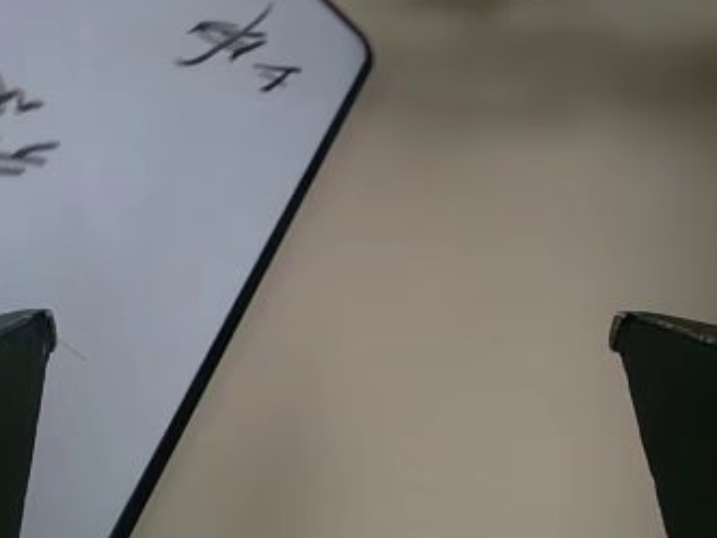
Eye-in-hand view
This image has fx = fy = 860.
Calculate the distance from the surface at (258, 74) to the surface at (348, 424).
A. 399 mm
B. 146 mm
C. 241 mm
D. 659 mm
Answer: B
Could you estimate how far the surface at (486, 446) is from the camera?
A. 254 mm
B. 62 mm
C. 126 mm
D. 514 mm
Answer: A
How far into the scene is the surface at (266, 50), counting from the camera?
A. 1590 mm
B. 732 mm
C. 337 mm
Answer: C
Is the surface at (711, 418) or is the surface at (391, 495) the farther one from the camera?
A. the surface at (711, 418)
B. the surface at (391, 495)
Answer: B
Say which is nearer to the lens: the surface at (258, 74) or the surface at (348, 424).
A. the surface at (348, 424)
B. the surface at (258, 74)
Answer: A
